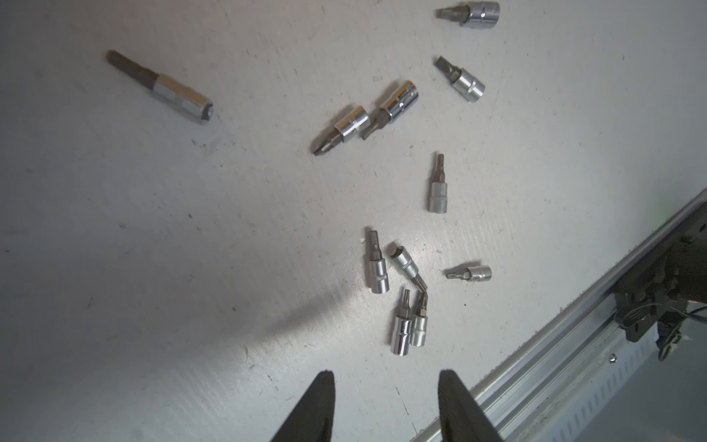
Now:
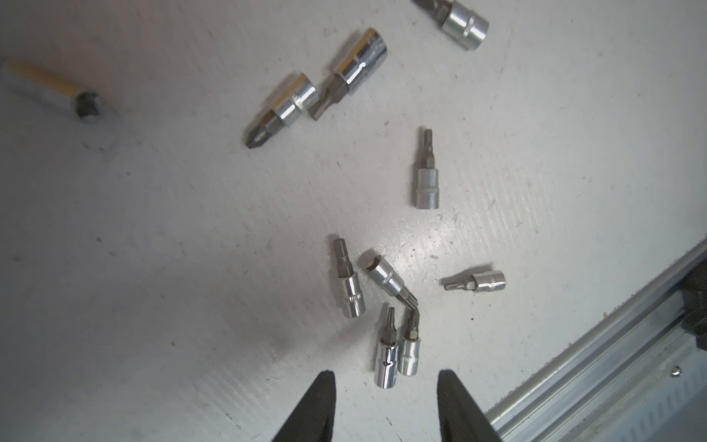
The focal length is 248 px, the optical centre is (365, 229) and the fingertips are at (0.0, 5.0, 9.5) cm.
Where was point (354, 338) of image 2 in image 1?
[376, 314]
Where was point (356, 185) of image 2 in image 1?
[387, 190]
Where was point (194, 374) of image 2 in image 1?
[246, 337]
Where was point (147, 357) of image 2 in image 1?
[211, 320]
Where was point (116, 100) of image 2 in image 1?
[221, 110]
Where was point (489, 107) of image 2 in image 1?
[482, 143]
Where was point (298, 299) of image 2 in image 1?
[336, 278]
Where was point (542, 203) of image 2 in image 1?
[516, 217]
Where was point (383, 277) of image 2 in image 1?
[404, 263]
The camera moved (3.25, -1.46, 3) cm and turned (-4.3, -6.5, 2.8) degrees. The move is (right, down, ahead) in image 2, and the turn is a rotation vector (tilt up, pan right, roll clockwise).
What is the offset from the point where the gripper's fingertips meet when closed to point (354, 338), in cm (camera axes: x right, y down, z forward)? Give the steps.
Match in image 1: (376, 314)
Lens distortion: small
With the camera's turn undone = (376, 314) rotated by (4.3, 6.5, -2.8) degrees = (408, 293)
Shift in x = 408 - 354 = 54 px
Pixels from centre = 408 - 365 = 43 px
Depth = (focal length * move right - pixels from centre * move ahead) / shift = (248 * 3.25 - 43 * 3) / 54 = (806 - 129) / 54 = 677 / 54 = 12.5 cm
Right of the camera ~ -0.6 cm
Down from the camera ~ 5.1 cm
Offset = (right, down, depth) - fingertips = (-0.6, 5.1, 12.5) - (0.0, 5.0, 9.5) = (-0.6, 0.1, 3.0) cm
Between the fingers? no
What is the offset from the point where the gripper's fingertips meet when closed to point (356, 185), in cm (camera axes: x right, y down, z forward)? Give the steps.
Match in image 1: (387, 190)
Lens distortion: small
With the camera's turn undone = (387, 190) rotated by (4.3, 6.5, -2.8) degrees = (414, 168)
Shift in x = 414 - 356 = 58 px
Pixels from centre = 414 - 365 = 49 px
Depth = (focal length * move right - pixels from centre * move ahead) / shift = (248 * 3.25 - 49 * 3) / 58 = (806 - 147) / 58 = 659 / 58 = 11.4 cm
Right of the camera = (x - centre x) * depth / focal length = (356 - 365) * 11.4 / 248 = -0.4 cm
Down from the camera = (y - centre y) * depth / focal length = (185 - 229) * 11.4 / 248 = -2.0 cm
Offset = (right, down, depth) - fingertips = (-0.4, -2.0, 11.4) - (0.0, 5.0, 9.5) = (-0.4, -7.0, 1.9) cm
Between the fingers? no
